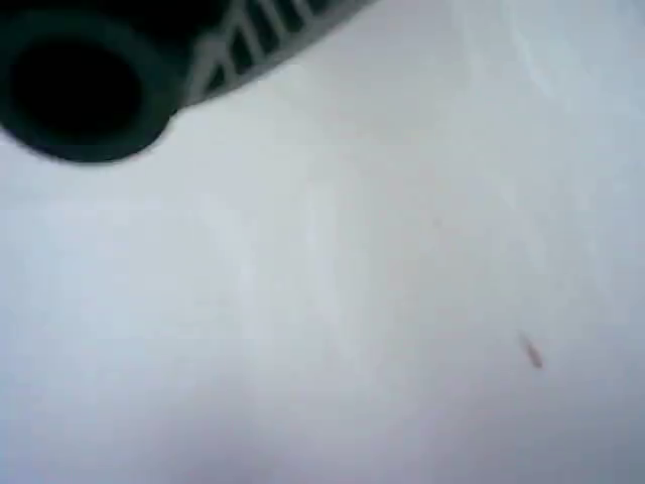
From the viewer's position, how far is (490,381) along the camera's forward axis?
10.8cm

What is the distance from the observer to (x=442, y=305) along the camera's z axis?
0.109 meters

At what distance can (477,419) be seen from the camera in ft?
0.342

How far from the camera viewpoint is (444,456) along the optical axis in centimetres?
10.0

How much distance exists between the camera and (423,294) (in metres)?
0.109

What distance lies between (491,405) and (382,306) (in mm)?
34

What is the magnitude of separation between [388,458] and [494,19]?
0.127 meters

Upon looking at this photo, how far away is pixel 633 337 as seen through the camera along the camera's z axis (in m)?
0.124

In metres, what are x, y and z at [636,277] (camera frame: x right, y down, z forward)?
(0.091, 0.012, 0.130)

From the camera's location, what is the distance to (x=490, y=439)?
0.104 m

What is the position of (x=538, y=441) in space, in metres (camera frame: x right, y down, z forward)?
(0.052, 0.048, 0.107)

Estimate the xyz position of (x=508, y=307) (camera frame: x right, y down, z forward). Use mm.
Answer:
(48, 18, 115)

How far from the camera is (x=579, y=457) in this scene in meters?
0.109

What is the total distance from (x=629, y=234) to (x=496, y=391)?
0.066m

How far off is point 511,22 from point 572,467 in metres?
0.126

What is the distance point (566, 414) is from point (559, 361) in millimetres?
13

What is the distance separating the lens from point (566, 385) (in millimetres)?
114

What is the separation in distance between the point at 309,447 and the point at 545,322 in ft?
0.221
